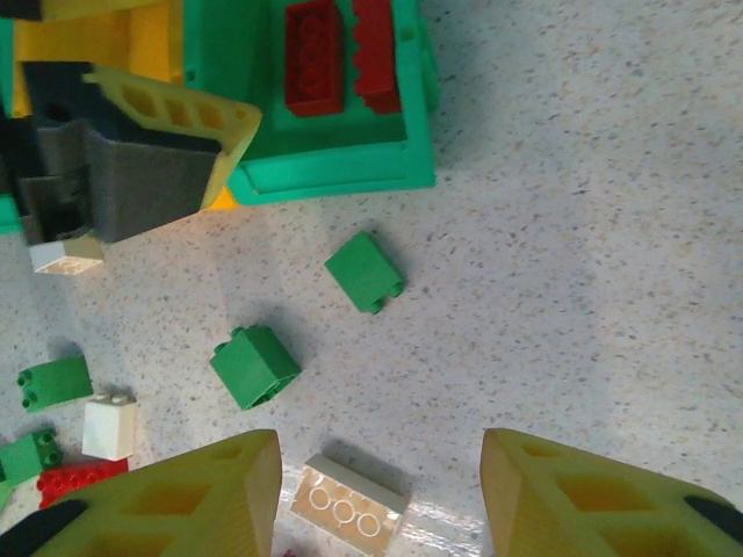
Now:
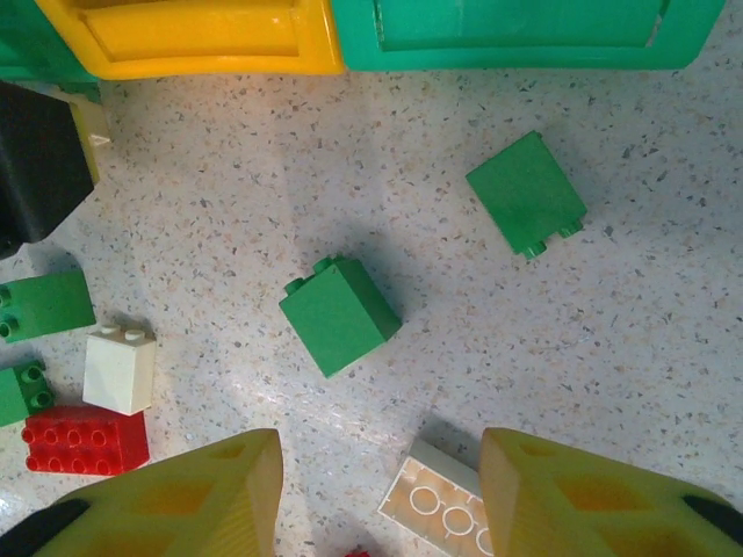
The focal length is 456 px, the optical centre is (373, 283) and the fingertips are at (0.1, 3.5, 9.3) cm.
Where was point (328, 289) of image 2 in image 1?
[239, 347]
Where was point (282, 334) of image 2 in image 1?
[223, 387]
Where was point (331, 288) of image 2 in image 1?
[241, 346]
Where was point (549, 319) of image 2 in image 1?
[397, 356]
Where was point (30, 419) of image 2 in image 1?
[43, 472]
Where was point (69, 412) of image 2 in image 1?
[72, 465]
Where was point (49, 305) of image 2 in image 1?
[59, 382]
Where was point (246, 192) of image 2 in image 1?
[193, 287]
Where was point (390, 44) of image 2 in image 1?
[262, 190]
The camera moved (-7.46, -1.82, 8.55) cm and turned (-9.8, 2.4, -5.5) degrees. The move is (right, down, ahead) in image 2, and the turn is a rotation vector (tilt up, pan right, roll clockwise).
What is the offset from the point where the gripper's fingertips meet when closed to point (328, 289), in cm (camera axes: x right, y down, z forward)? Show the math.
Same point in image 1: (239, 347)
Lens distortion: small
Corrected for the turn = (239, 347) rotated by (9.8, -2.4, 5.5) degrees = (217, 255)
Disparity in x = 217 - 328 = -111 px
Pixels from centre = 217 - 373 = -156 px
Depth = (focal length * move right - pixels from centre * move ahead) / disparity = (456 * (-7.46) - (-156) * 8.55) / (-111) = (-3401.76 - (-1333.8)) / (-111) = -2067.96 / (-111) = 18.6 cm
Right of the camera = (x - centre x) * depth / focal length = (328 - 373) * 18.6 / 456 = -1.8 cm
Down from the camera = (y - centre y) * depth / focal length = (289 - 283) * 18.6 / 456 = 0.2 cm
From the fingertips = (right, down, depth) - fingertips = (-1.8, 0.2, 18.6) - (0.1, 3.5, 9.3) = (-1.9, -3.3, 9.3) cm
If I closed now, would that point be between the fingertips? no
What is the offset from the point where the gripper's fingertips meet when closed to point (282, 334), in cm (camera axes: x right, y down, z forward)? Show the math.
Same point in image 1: (223, 387)
Lens distortion: small
Corrected for the turn = (223, 387) rotated by (9.8, -2.4, 5.5) degrees = (199, 293)
Disparity in x = 199 - 282 = -83 px
Pixels from centre = 199 - 373 = -174 px
Depth = (focal length * move right - pixels from centre * move ahead) / disparity = (456 * (-7.46) - (-174) * 8.55) / (-83) = (-3401.76 - (-1487.7)) / (-83) = -1914.06 / (-83) = 23.1 cm
Right of the camera = (x - centre x) * depth / focal length = (282 - 373) * 23.1 / 456 = -4.6 cm
Down from the camera = (y - centre y) * depth / focal length = (334 - 283) * 23.1 / 456 = 2.6 cm
From the fingertips = (right, down, depth) - fingertips = (-4.6, 2.6, 23.1) - (0.1, 3.5, 9.3) = (-4.7, -0.9, 13.8) cm
If I closed now, would that point be between the fingertips? no
